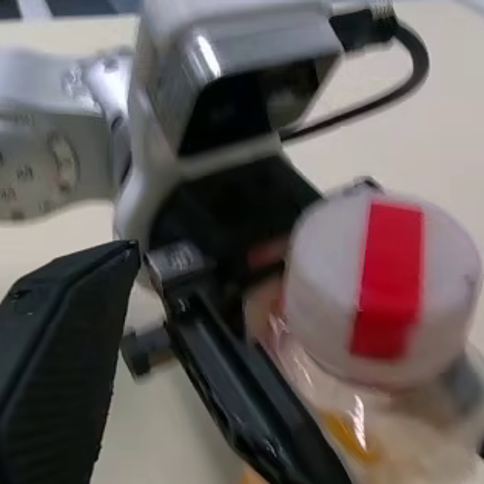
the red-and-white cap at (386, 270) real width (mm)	37
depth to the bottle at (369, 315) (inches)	4.4
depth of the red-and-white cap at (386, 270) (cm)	11.9
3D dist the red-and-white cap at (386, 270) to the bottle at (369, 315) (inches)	0.4
